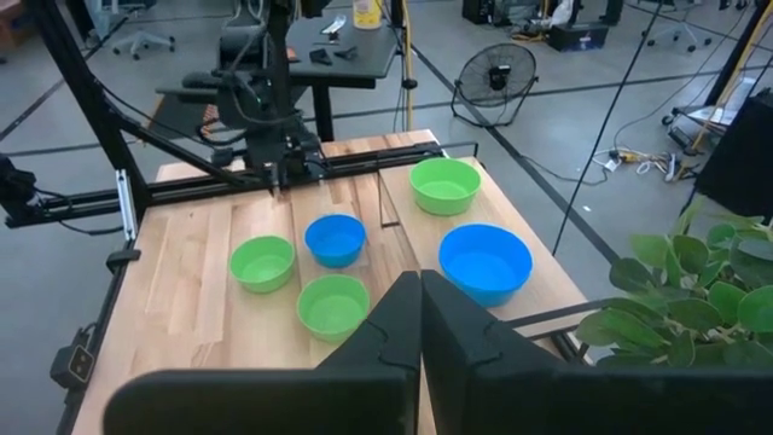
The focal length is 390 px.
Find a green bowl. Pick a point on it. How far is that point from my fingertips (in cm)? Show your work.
Where the fingertips would meet: at (421, 286), depth ≈ 10.9 cm
Green bowl: at (443, 179), depth ≈ 70.1 cm
Forward = object depth − fingertip depth = 70.1 − 10.9 = 59.2 cm
Right of the fingertips ≈ 9.7 cm
Down from the fingertips ≈ -9.1 cm
Total distance = √(forward² + right² + down²) = √(59.2² + 9.7² + (-9.1)²) = 60.7 cm
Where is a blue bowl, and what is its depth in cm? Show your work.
Pixel: (333, 237)
Edge pixels: (306, 241), (364, 241)
Apparent size = 364 − 306 = 58 px
Actual size ≈ 11.6 cm
Depth = focal length × actual size / apparent size = 390 × 11.6 / 58 = 78.0 cm
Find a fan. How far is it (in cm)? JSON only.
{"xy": [498, 77], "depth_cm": 282.2}
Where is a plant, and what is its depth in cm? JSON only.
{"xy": [691, 319], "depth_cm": 23.1}
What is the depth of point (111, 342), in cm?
64.0
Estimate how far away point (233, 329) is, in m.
0.658
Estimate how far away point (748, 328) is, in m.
0.209
